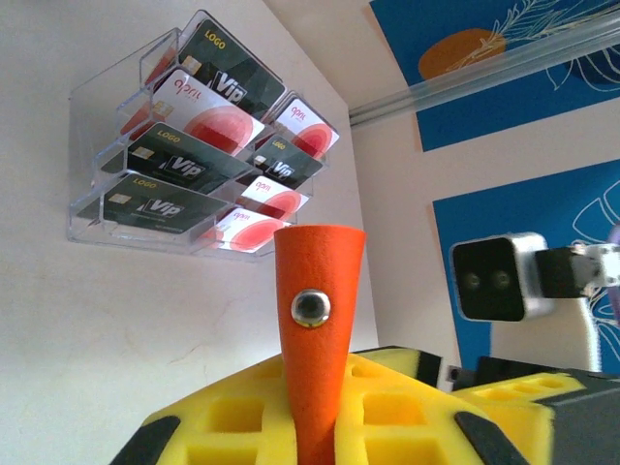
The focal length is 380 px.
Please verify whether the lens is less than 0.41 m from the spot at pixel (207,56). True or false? true
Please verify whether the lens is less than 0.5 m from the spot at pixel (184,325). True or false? true
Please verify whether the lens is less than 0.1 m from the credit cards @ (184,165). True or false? false
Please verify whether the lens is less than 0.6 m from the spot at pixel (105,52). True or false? true
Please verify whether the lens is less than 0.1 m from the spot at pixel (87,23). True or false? false
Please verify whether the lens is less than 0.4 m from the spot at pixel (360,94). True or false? false
